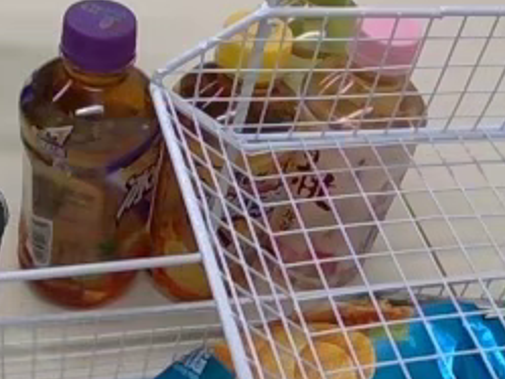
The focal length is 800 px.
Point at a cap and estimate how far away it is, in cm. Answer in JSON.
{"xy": [100, 27], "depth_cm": 29.9}
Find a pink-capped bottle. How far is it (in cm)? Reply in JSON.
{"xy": [347, 189], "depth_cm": 34.2}
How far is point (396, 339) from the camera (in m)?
0.269
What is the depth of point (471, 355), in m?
0.268
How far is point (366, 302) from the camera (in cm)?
31.3
